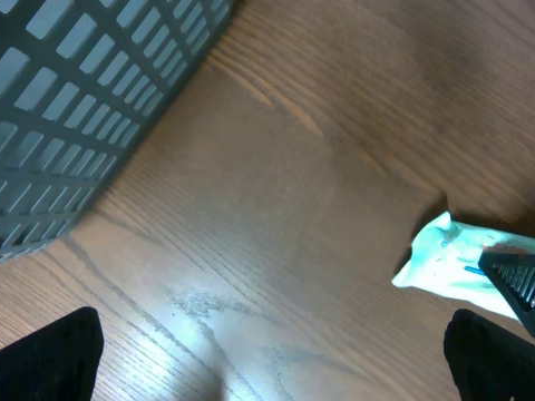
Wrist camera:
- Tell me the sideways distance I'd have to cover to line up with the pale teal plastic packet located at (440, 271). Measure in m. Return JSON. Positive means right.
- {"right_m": 0.160}
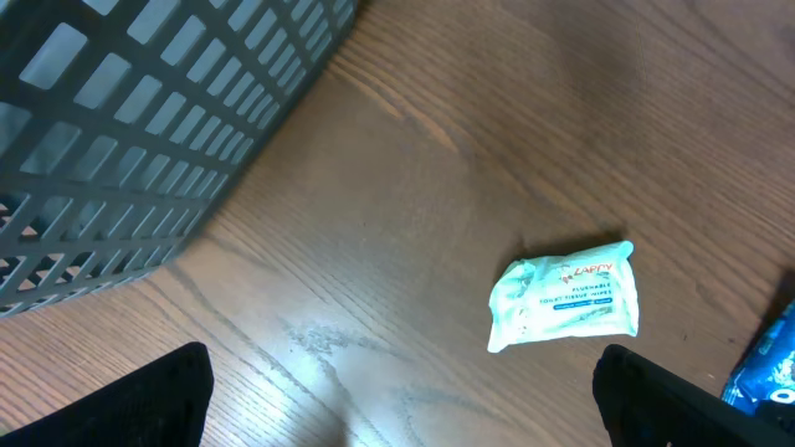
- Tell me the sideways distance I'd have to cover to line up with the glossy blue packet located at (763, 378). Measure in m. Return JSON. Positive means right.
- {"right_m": 0.313}
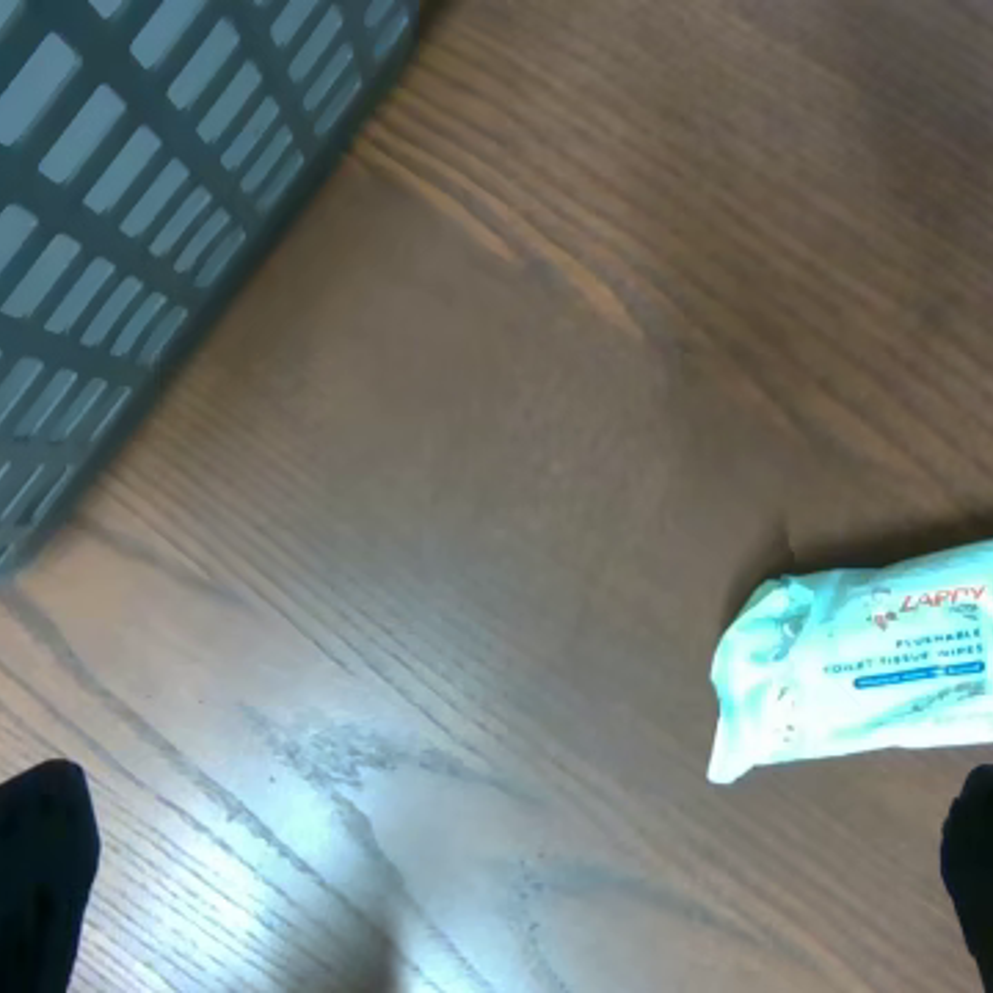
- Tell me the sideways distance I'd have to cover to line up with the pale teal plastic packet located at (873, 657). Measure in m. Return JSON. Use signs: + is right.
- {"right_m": 0.136}
